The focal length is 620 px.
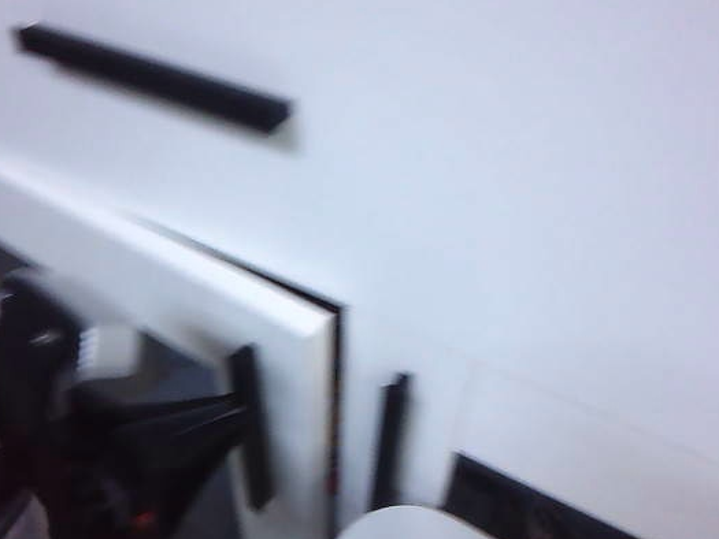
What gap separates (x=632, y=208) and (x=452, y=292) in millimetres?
81

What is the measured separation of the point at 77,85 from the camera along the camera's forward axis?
298 mm

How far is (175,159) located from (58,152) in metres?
0.092

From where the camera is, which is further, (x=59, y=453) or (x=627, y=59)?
(x=59, y=453)

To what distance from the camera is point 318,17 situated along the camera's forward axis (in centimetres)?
21.4

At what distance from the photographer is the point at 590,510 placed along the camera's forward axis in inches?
11.81

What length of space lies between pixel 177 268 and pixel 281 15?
6.63 inches

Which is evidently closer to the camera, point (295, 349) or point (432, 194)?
point (432, 194)

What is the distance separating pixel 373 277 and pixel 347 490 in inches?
7.38

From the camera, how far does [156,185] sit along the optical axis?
0.315 metres

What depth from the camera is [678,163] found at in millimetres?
186

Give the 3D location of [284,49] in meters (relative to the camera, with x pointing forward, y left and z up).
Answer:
(0.229, 0.028, 0.081)

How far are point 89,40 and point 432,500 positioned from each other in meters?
0.297

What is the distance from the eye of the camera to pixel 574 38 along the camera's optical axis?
0.589ft

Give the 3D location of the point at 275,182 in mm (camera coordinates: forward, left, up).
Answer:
(272, 37, 38)

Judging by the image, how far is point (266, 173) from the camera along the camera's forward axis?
0.889 feet

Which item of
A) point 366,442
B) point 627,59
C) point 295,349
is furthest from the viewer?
point 366,442

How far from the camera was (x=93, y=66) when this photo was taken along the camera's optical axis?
266mm

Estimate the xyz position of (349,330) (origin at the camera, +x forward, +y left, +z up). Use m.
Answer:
(0.308, 0.005, -0.030)

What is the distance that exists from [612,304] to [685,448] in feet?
0.237

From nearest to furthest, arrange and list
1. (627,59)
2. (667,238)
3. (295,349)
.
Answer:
(627,59)
(667,238)
(295,349)

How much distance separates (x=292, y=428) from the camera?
1.202 feet

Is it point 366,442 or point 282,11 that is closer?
point 282,11
